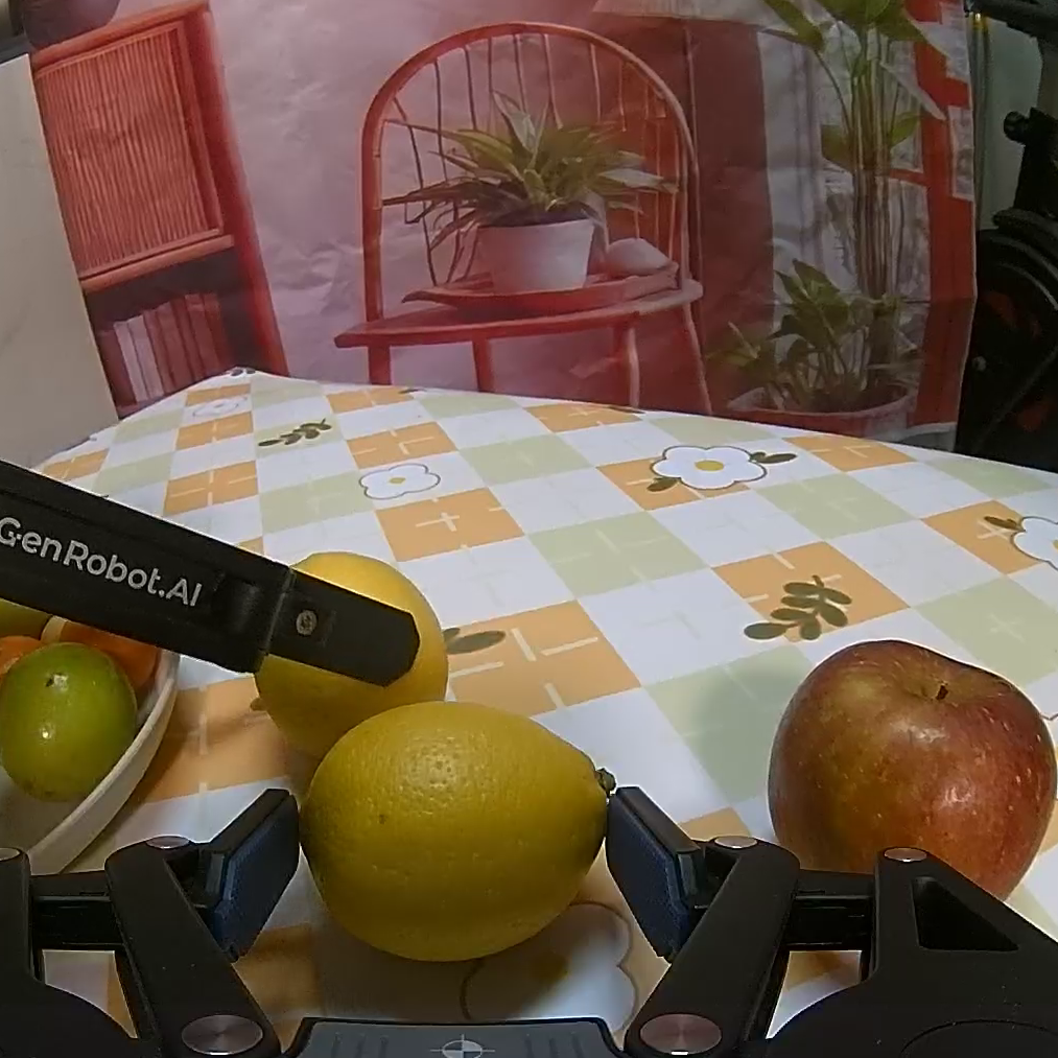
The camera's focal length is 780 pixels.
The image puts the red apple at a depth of 0.126 m.
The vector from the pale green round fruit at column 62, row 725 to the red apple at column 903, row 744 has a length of 0.205 m.
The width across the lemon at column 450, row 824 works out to 0.049 m.
